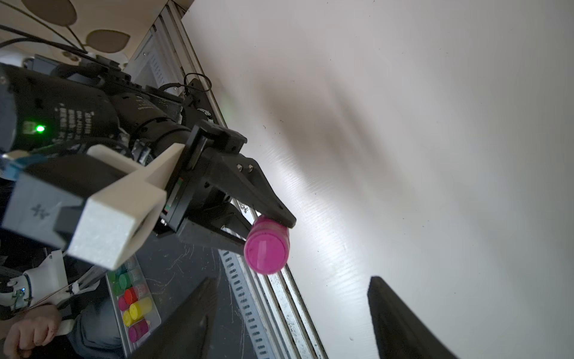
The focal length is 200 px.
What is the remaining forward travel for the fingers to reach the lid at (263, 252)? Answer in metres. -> 0.045
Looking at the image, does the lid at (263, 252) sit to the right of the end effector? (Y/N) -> N
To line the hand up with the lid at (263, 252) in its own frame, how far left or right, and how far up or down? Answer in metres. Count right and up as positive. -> (-0.019, -0.023)
